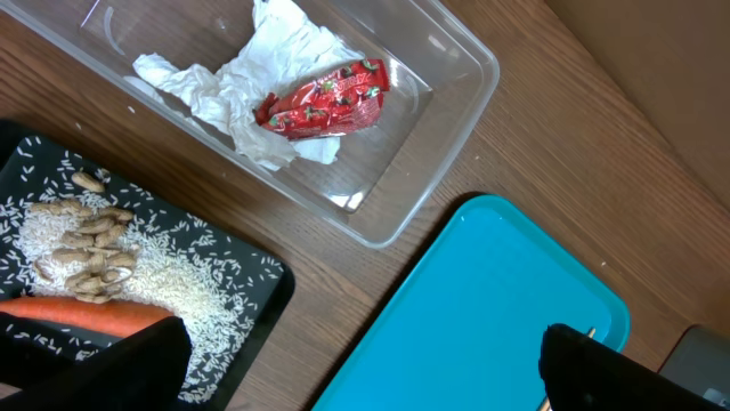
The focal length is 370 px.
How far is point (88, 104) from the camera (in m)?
0.32
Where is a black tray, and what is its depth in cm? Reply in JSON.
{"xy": [269, 292], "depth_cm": 36.8}
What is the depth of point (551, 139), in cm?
43.1
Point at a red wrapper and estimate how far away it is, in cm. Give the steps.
Location: (333, 106)
Edges: (263, 127), (388, 85)
Size in pixels = sqrt((388 - 263)^2 + (127 - 85)^2) = 132 px
Actual size ≈ 11.4 cm
Distance from the camera = focal length * actual size / size in pixels = 370 * 11.4 / 132 = 32.0 cm
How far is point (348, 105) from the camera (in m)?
0.31
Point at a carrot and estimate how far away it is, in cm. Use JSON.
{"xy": [118, 319], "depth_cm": 32.0}
